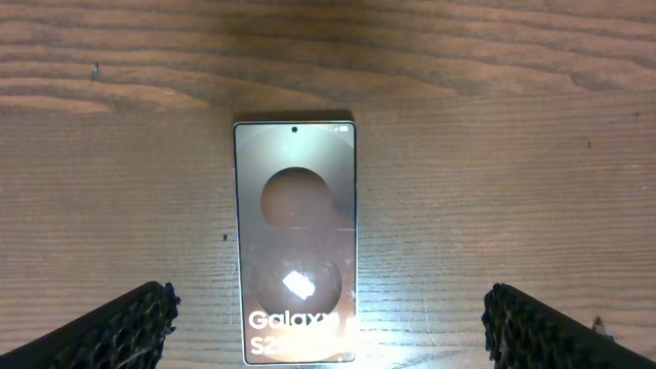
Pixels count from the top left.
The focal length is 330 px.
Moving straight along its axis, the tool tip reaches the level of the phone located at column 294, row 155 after 12.3 centimetres.
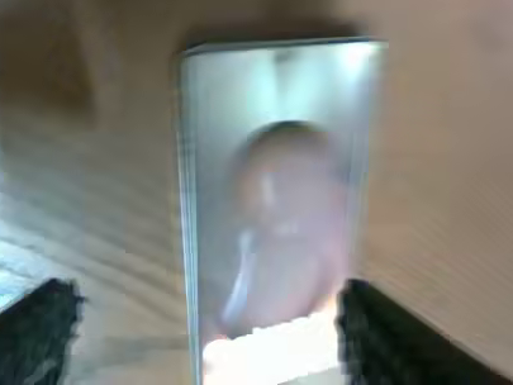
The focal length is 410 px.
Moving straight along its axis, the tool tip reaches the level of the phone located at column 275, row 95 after 6.8 centimetres.
